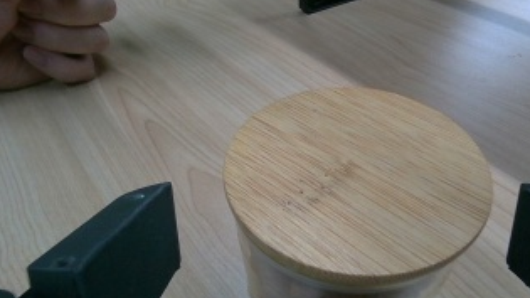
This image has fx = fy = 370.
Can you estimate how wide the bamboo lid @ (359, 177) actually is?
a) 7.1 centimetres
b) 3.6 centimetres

a

